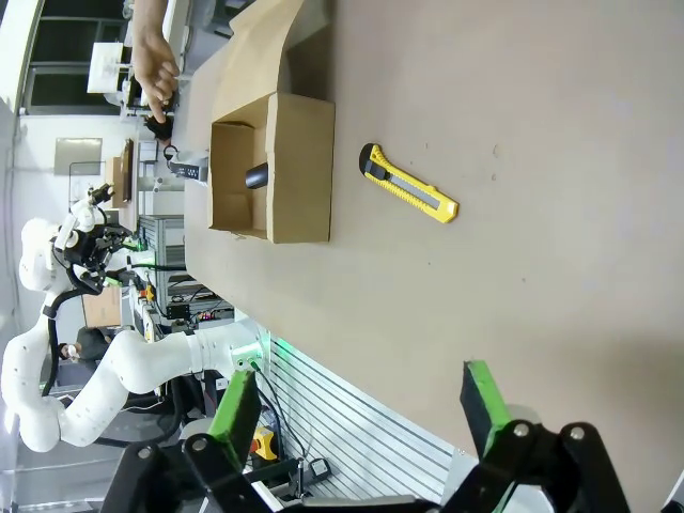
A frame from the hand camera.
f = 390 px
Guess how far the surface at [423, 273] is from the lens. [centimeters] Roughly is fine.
38 cm
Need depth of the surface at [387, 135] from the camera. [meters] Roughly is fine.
0.40 m
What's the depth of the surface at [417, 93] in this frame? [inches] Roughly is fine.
14 in
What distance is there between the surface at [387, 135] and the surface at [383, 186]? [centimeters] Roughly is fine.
6 cm
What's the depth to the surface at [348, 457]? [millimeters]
750 mm
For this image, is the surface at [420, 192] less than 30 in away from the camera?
yes
